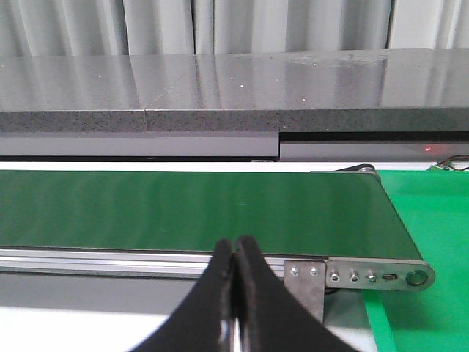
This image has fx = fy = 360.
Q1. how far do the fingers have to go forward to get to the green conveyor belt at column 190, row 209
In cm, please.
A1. 23.2 cm forward.

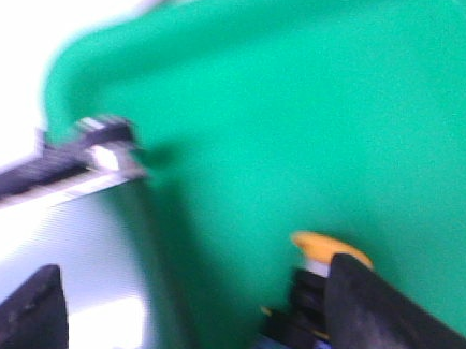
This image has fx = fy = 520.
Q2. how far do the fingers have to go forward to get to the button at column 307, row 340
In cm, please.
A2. 9.6 cm forward.

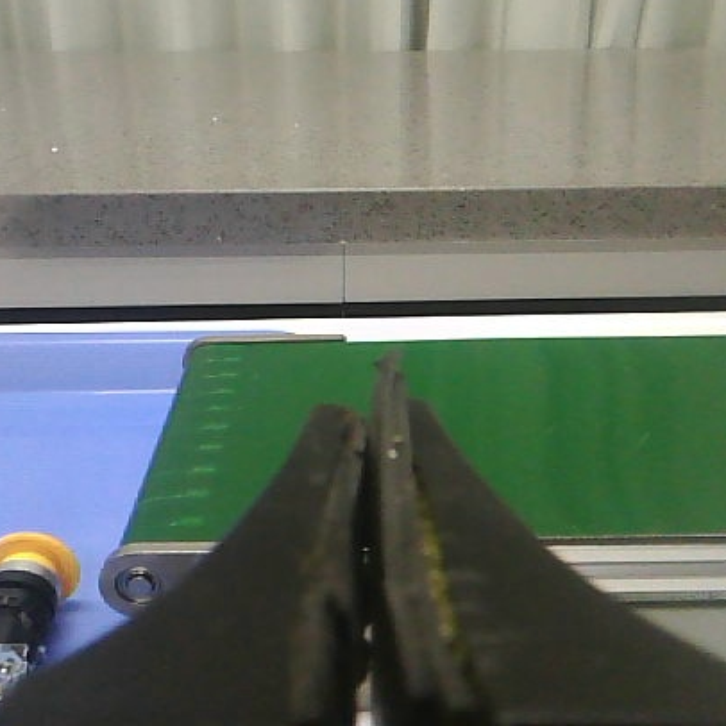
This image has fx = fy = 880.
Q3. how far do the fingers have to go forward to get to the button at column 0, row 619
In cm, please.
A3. 15.0 cm forward.

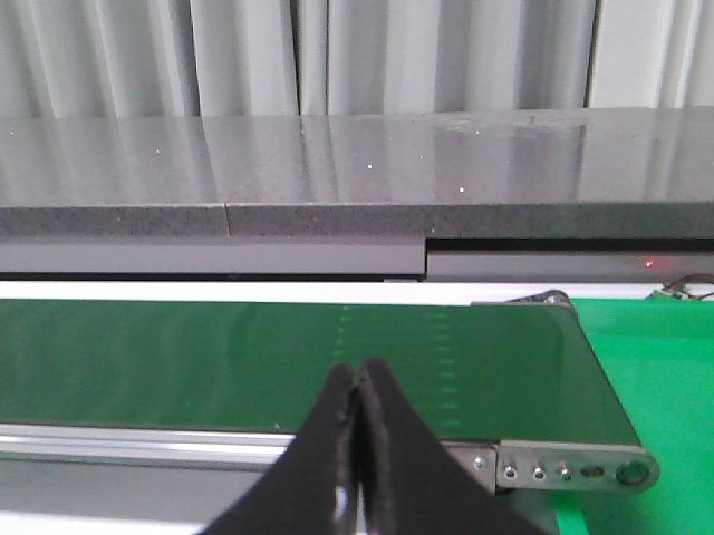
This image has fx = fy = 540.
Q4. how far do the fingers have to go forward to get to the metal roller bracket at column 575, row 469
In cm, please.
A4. 13.1 cm forward.

